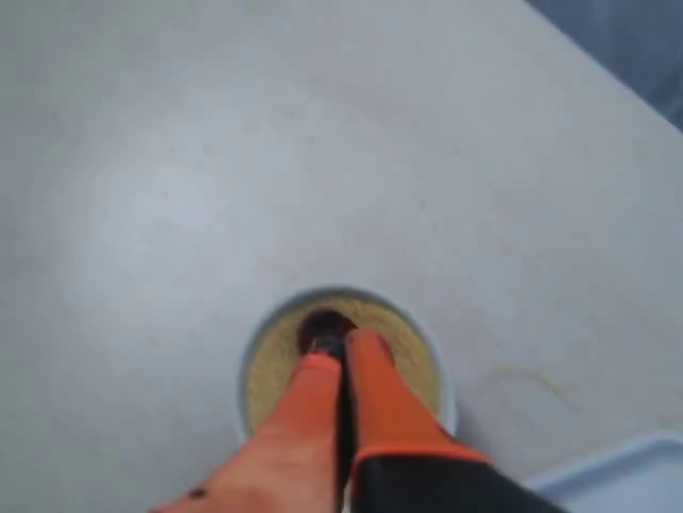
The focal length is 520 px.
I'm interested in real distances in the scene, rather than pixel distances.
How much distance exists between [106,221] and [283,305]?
0.17m

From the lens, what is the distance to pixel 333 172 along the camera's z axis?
0.42 metres

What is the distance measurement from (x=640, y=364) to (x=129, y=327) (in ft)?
1.15

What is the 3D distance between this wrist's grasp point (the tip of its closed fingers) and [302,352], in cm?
19.9

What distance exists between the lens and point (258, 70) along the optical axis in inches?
18.09

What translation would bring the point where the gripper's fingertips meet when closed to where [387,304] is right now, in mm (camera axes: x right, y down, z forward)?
(28, 9, 204)

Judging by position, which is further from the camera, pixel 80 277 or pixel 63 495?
pixel 80 277

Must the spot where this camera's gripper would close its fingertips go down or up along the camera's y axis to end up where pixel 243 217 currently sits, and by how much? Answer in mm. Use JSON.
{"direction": "up", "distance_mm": 47}

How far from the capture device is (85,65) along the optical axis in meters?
0.45

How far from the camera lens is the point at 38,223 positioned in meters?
0.39

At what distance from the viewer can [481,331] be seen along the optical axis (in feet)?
1.22

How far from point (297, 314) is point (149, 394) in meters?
0.12

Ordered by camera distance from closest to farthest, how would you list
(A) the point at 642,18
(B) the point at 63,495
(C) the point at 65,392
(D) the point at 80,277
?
(B) the point at 63,495 → (C) the point at 65,392 → (D) the point at 80,277 → (A) the point at 642,18

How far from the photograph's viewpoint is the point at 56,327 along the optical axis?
1.185 feet

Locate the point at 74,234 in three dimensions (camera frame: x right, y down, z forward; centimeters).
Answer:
(-19.6, 0.0, 39.1)

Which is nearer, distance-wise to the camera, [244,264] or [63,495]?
[63,495]

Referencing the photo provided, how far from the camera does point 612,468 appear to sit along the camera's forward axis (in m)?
0.33

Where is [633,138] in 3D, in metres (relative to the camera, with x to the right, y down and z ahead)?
(0.246, -0.081, 0.445)

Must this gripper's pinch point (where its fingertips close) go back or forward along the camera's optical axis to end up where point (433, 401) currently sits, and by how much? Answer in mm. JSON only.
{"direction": "forward", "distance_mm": 186}

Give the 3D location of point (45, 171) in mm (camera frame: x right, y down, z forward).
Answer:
(-229, -49, 412)

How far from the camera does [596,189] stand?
422 millimetres

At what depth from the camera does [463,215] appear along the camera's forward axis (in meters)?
0.41

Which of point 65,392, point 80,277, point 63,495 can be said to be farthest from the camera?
point 80,277

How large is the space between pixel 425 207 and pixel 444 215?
0.02m

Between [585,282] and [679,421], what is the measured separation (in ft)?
0.35

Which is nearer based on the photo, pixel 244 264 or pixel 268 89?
pixel 244 264

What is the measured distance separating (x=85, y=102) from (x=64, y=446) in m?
0.27
